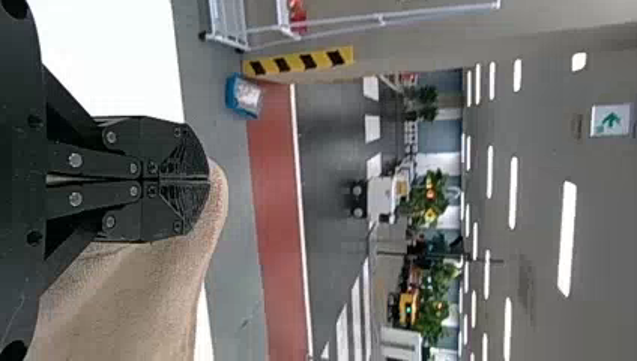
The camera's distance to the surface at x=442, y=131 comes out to 1466 cm.
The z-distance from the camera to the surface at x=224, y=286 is 206 cm.
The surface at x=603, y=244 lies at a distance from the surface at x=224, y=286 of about 320 cm.
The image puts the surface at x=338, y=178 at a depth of 474 cm.
